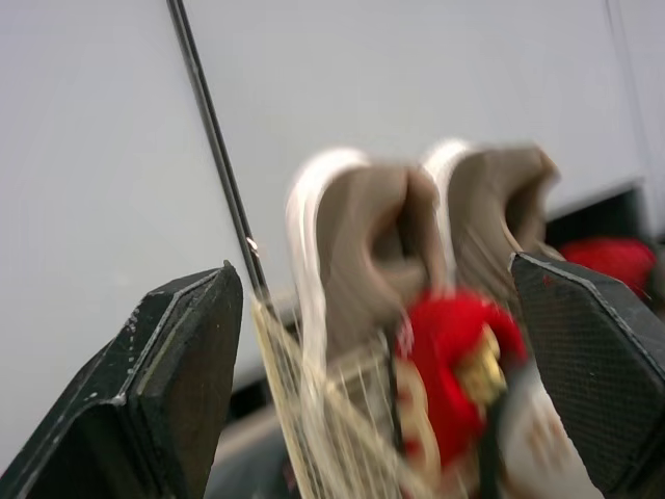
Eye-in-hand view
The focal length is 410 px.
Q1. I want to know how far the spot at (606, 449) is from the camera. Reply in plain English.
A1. The spot at (606, 449) sits about 6.7 cm away.

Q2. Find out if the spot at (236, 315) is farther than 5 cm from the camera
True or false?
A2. true

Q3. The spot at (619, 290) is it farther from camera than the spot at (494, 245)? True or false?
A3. false

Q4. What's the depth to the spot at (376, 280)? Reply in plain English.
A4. That's 23.0 cm.

